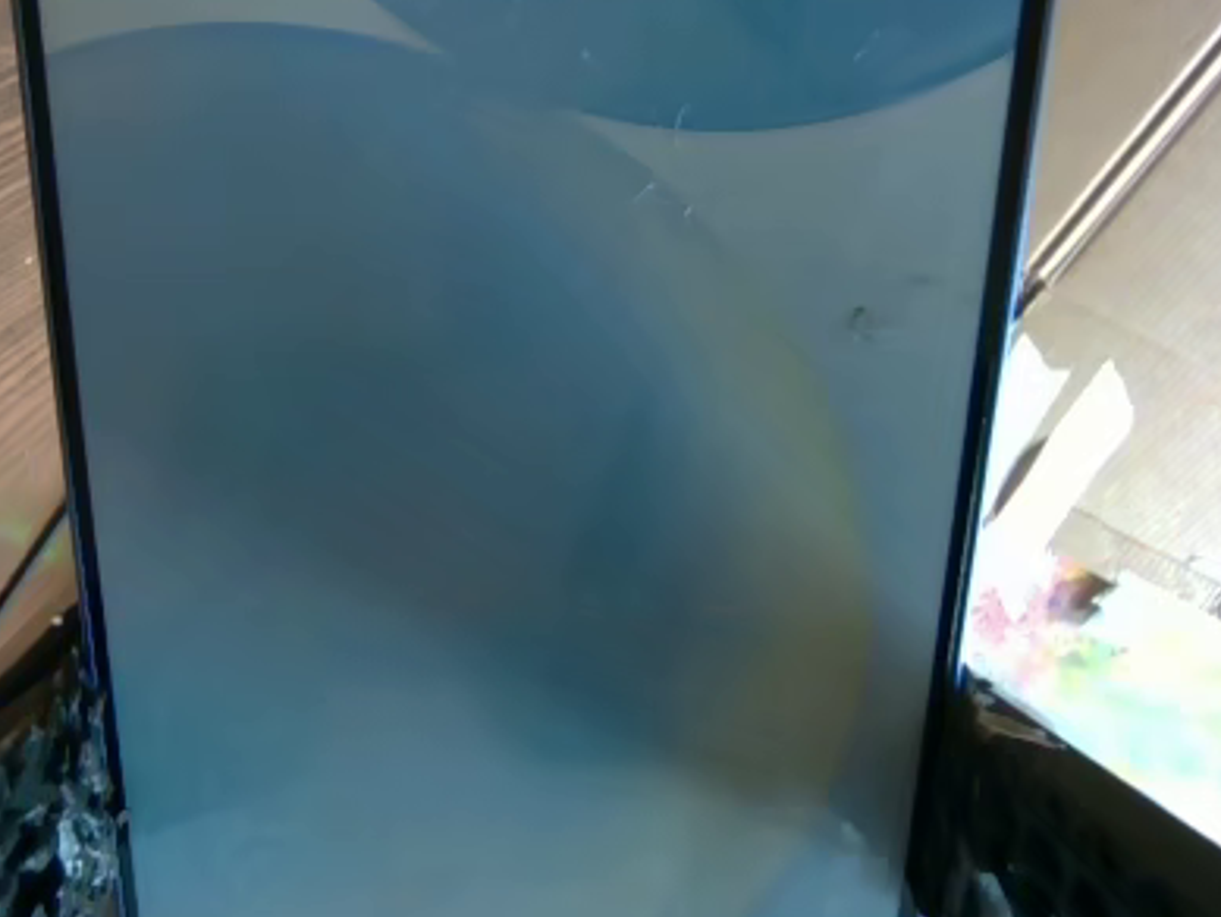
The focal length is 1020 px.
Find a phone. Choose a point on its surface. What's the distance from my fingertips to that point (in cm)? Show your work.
Where the fingertips would meet: pixel (520, 730), depth: about 9.5 cm
Phone: pixel (532, 95), depth: about 7.8 cm
Forward = object depth - fingertip depth = 7.8 - 9.5 = -1.7 cm
Right of the fingertips: about 0.1 cm
Down from the fingertips: about -5.4 cm
Distance = sqrt(forward^2 + right^2 + down^2) = sqrt((-1.7)^2 + 0.1^2 + (-5.4)^2) = 5.7 cm
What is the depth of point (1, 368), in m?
0.312
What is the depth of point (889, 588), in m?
0.087
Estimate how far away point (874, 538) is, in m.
0.086
